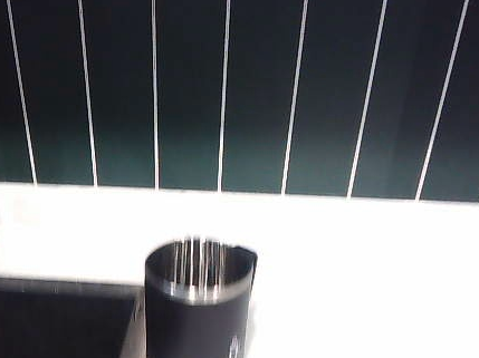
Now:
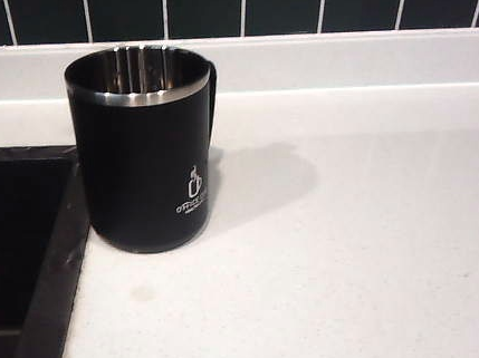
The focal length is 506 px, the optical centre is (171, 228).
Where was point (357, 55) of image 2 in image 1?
[381, 219]
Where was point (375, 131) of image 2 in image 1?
[392, 293]
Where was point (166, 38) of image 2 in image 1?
[219, 191]
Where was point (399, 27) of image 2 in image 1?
[419, 197]
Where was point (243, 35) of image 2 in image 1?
[284, 193]
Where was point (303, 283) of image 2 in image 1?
out of view
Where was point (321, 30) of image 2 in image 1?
[350, 195]
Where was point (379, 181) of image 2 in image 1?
[389, 347]
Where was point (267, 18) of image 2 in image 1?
[305, 183]
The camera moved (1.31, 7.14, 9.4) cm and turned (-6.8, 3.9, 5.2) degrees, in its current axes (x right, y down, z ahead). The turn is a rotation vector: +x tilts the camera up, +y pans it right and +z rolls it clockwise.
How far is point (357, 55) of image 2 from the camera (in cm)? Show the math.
Match in image 1: (381, 219)
Lens distortion: small
Without the rotation = (381, 219) rotated by (6.8, -3.9, -5.2) degrees = (339, 142)
Parallax in y = 142 − 55 = 87 px
Pixels from centre = 142 − 228 = -86 px
Depth = (focal length × move down − pixels from centre × move ahead) ÷ parallax = (506 × 7.14 − (-86) × 9.4) ÷ 87 = (3612.84 − (-808.4)) ÷ 87 = 4421.24 ÷ 87 = 50.8 cm
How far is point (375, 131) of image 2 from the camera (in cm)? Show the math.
Match in image 1: (392, 293)
Lens distortion: small
Without the rotation = (392, 293) rotated by (6.8, -3.9, -5.2) degrees = (353, 214)
Parallax in y = 214 − 131 = 83 px
Pixels from centre = 214 − 228 = -14 px
Depth = (focal length × move down − pixels from centre × move ahead) ÷ parallax = (506 × 7.14 − (-14) × 9.4) ÷ 83 = (3612.84 − (-131.6)) ÷ 83 = 3744.44 ÷ 83 = 45.1 cm
